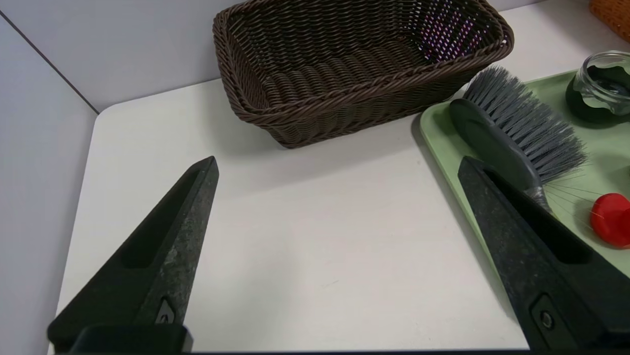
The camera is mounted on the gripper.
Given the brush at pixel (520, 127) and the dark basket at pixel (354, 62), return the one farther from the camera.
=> The dark basket.
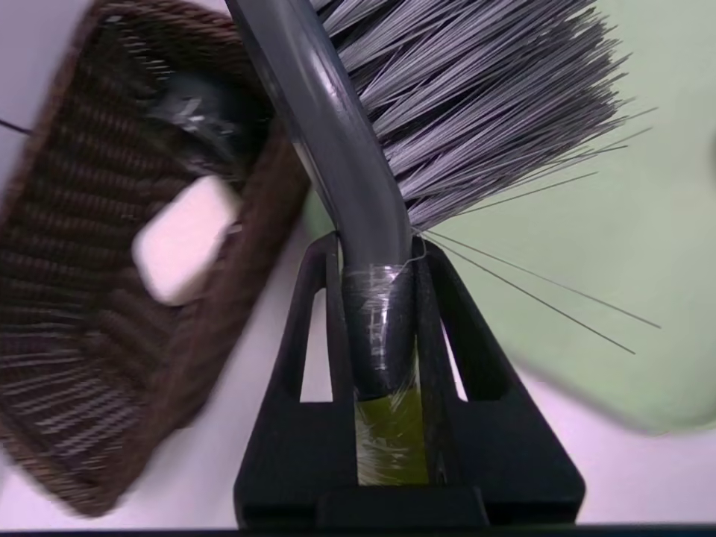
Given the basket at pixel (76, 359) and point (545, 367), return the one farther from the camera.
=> The basket at pixel (76, 359).
